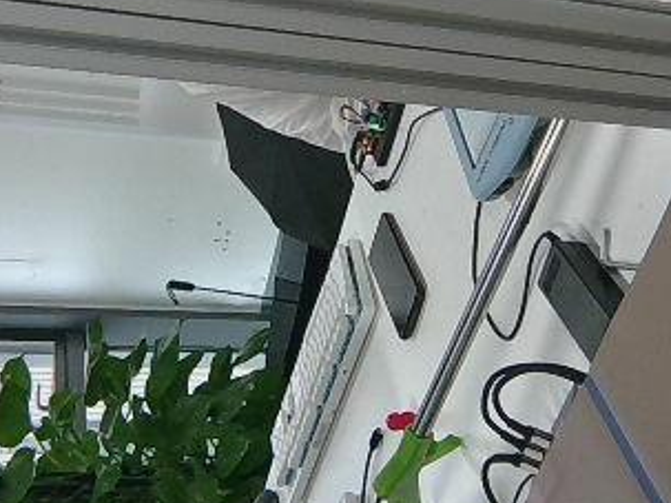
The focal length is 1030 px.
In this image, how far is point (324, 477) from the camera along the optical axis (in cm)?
144.8

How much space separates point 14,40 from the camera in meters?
0.432

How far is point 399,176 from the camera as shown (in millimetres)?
1229

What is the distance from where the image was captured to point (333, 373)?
4.495 ft

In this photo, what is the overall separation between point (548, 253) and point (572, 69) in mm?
397

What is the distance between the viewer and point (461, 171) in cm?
106.0

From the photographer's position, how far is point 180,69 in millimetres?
455

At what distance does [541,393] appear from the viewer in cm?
84.8

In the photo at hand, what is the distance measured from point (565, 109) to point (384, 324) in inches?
30.19

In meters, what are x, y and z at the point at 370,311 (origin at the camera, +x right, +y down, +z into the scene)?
(0.044, 0.074, 1.291)

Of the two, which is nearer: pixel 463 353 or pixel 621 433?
pixel 621 433

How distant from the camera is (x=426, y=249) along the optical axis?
44.90 inches

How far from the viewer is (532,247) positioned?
904 millimetres

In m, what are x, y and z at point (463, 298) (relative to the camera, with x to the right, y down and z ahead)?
(0.131, 0.047, 1.054)

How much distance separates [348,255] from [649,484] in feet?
2.473

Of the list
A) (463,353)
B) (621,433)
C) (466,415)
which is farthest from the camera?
(466,415)

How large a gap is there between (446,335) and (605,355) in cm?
42.6

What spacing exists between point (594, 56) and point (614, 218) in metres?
0.316

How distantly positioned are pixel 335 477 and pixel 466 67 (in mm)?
1001

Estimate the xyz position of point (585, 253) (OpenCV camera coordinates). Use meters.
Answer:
(0.198, 0.002, 0.816)

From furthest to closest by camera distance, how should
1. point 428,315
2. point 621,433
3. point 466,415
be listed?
1. point 428,315
2. point 466,415
3. point 621,433

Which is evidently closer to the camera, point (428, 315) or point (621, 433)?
point (621, 433)
